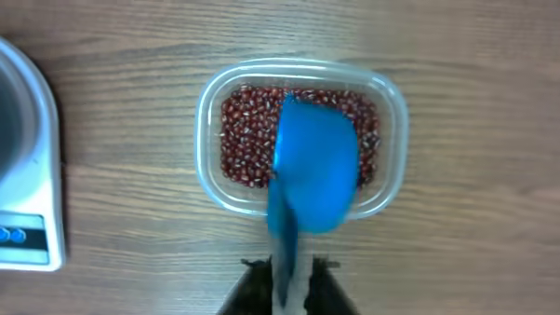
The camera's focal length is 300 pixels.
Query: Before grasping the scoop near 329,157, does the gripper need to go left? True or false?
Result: false
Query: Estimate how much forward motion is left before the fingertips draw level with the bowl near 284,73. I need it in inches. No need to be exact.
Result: 6 in
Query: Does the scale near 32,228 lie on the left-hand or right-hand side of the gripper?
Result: left
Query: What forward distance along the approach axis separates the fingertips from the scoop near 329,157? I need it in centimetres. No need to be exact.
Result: 14 cm
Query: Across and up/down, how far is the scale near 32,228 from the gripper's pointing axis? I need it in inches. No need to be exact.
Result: left by 10 in and down by 4 in
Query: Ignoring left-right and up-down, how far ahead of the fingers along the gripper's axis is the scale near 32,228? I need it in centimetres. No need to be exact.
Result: 16 cm
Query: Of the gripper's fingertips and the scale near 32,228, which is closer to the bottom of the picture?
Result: the gripper's fingertips
